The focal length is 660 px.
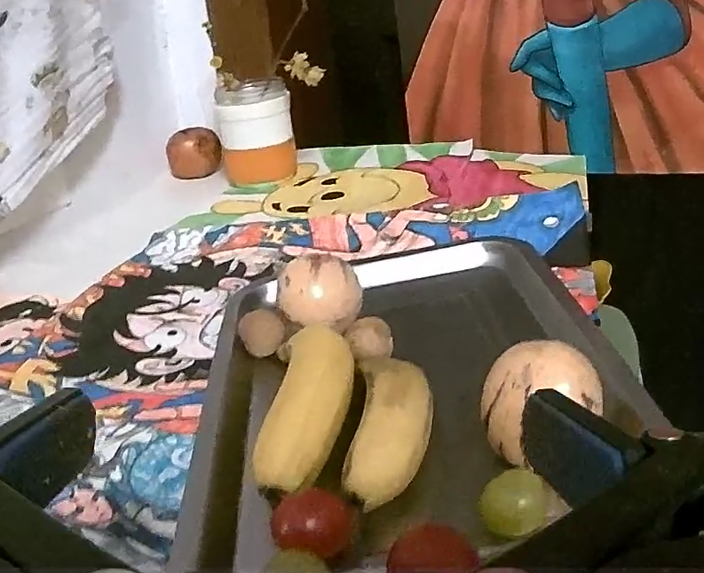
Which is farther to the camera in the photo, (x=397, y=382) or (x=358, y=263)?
(x=358, y=263)

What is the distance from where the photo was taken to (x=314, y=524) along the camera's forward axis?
0.754 ft

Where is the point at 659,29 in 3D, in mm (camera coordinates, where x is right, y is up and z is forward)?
(430, 344, 794)

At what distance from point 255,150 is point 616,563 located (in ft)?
2.19

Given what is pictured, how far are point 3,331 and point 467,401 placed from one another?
340 millimetres

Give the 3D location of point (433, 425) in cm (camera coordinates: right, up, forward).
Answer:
(3.9, -6.6, 30.8)

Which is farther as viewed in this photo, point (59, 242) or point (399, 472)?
point (59, 242)

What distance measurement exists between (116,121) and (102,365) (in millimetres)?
413

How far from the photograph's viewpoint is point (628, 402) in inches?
10.75

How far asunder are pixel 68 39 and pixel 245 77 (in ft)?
0.78

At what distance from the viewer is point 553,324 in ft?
1.18

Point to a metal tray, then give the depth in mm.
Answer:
(459, 295), 422 mm

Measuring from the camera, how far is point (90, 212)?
67.5 centimetres

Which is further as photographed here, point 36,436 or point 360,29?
point 360,29

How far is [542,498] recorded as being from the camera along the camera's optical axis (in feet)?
0.76

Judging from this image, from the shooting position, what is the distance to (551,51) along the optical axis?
0.86 metres

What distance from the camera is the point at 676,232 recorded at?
3.002ft

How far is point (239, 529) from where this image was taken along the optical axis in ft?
0.86
